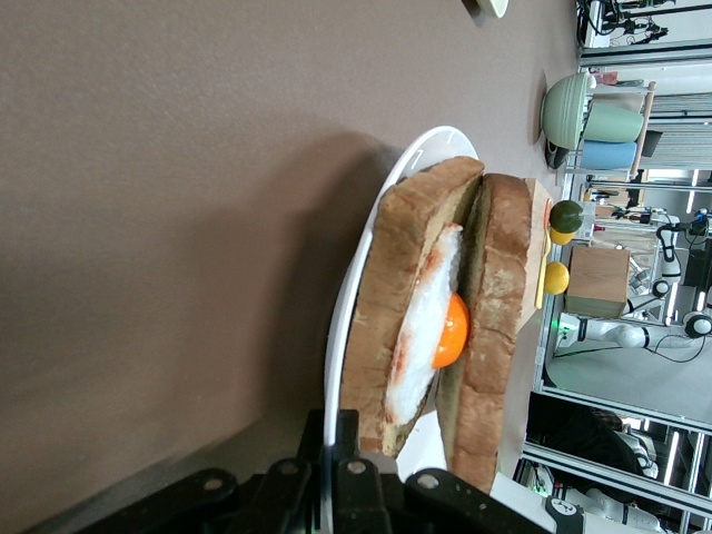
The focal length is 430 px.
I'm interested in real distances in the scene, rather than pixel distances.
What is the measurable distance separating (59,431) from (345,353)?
0.267 ft

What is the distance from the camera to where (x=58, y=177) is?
0.086 meters

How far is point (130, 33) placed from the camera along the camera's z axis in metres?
0.095

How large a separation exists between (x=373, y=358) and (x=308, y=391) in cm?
4.9

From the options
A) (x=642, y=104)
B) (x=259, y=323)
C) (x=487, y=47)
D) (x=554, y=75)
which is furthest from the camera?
(x=642, y=104)

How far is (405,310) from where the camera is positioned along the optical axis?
0.463 ft

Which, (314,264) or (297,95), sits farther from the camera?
(314,264)

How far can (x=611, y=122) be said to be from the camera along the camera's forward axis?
0.928m

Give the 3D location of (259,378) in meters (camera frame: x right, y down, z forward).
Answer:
(-0.035, 0.038, 0.151)

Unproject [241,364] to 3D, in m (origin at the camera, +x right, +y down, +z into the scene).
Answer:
(-0.039, 0.030, 0.142)

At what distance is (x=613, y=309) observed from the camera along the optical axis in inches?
104.67

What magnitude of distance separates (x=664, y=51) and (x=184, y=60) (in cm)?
138.9

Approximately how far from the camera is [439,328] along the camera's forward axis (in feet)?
0.550

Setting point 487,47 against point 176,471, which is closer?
point 176,471

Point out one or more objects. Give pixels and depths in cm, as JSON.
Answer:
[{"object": "egg", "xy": [447, 332], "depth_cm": 17.2}]

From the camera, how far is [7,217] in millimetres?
79

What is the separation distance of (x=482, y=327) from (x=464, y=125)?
20.6 cm

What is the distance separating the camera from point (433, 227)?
0.466ft
